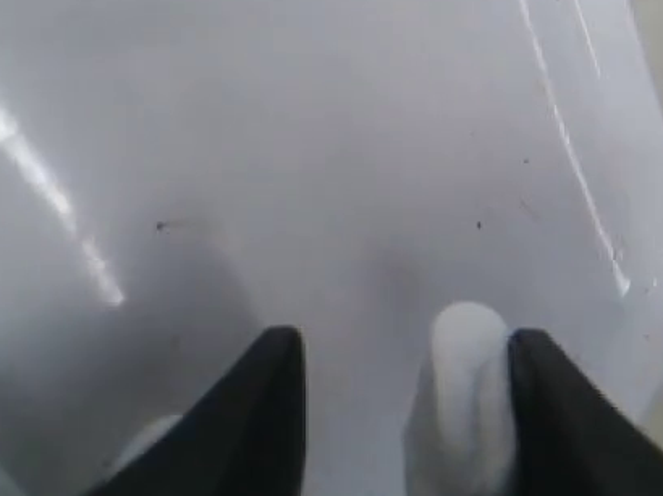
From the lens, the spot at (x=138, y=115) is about 13.1 cm away.
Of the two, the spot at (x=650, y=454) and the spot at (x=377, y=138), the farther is the spot at (x=377, y=138).
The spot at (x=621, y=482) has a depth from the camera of 7.7 cm.
